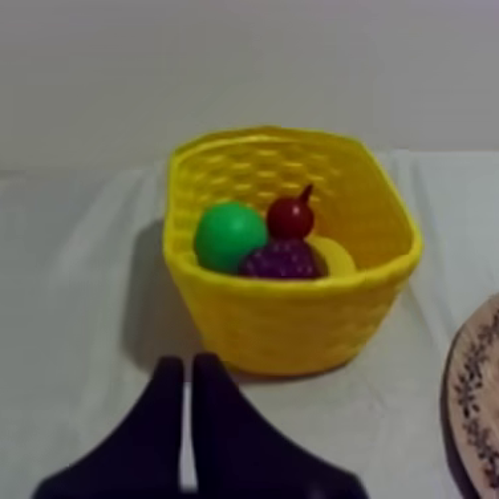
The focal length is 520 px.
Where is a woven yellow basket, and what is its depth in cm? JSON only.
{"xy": [287, 332], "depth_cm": 33.5}
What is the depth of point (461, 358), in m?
0.352
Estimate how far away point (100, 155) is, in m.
0.718
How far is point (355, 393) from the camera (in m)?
0.361
